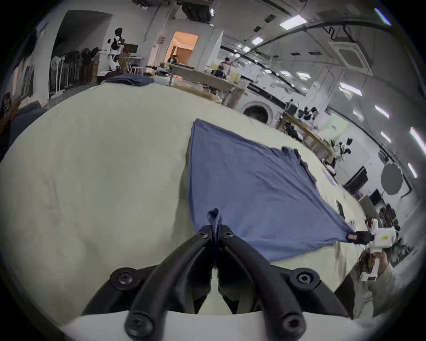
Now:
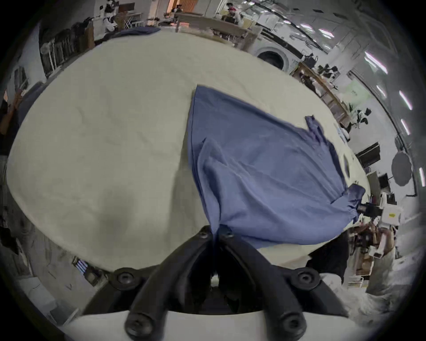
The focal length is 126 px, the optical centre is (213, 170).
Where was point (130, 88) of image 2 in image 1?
[108, 167]
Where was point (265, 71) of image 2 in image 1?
[254, 131]
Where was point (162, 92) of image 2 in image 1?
[145, 178]
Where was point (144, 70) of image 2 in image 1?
[127, 139]
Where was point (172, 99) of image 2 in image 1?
[157, 191]
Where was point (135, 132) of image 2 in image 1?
[113, 240]
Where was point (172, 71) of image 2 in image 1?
[158, 144]
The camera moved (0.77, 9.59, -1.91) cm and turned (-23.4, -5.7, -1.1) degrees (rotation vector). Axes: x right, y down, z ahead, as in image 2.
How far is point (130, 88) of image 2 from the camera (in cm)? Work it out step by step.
Same point in image 1: (108, 167)
Lens distortion: too large to triangulate
Depth by eye ≈ 20.1 cm
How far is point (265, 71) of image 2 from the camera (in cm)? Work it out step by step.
Same point in image 1: (254, 131)
Lens distortion: too large to triangulate
Depth by eye ≈ 53.0 cm
